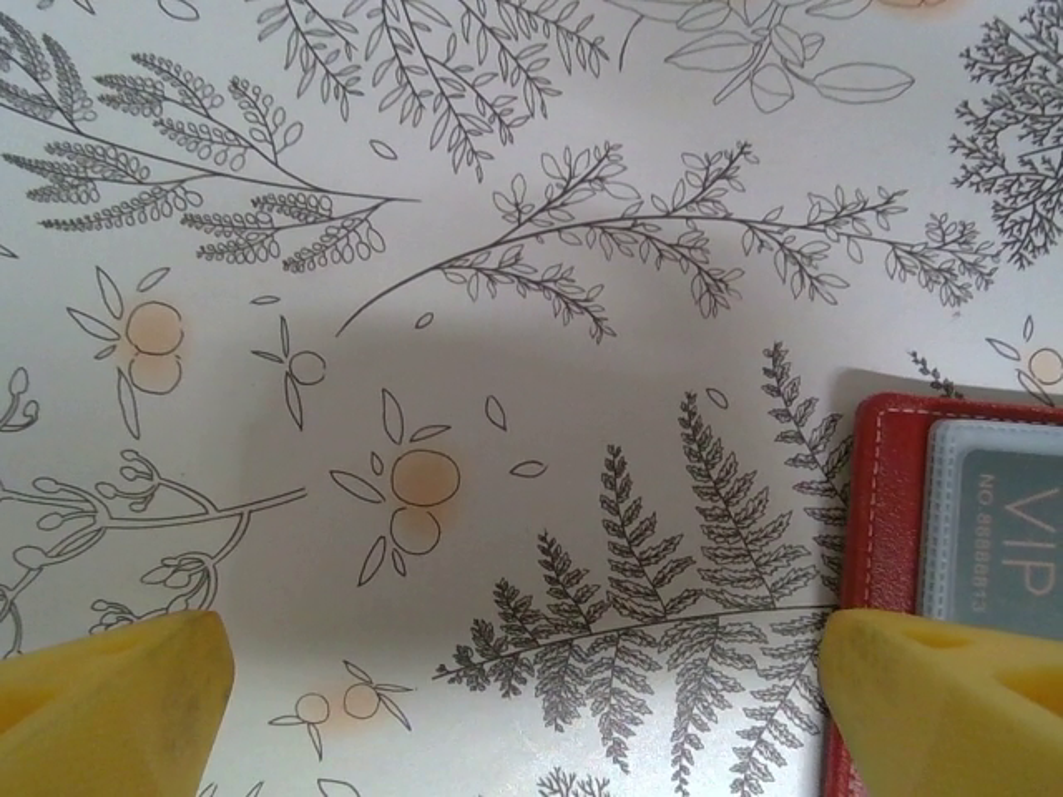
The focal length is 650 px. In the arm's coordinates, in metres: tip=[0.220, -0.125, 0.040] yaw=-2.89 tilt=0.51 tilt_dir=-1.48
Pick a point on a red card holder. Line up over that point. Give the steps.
Red card holder: at (881, 576)
Going straight down, the gripper lands at: (535, 588)
Error right in the image ≈ 0.063 m
Error up in the image ≈ 0.001 m
Image right, in the arm's axes = (cos(yaw), sin(yaw)) = (cos(-2.89), sin(-2.89)) = (-0.969, -0.249)
Image up, in the arm's axes = (-sin(yaw), cos(yaw)) = (0.249, -0.969)
Move = error right * image right + error up * image up = 0.063 * (-0.969, -0.249) + 0.001 * (0.249, -0.969) = (-0.061, -0.017) m
Goal = tip + move = (0.220, -0.125) + (-0.061, -0.017) = (0.159, -0.142) m
Length of the move = sqrt((-0.061)^2 + (-0.017)^2) = 0.063 m
Lined up before moving (within 0.02 m)? 0.063 >= 0.02, so no
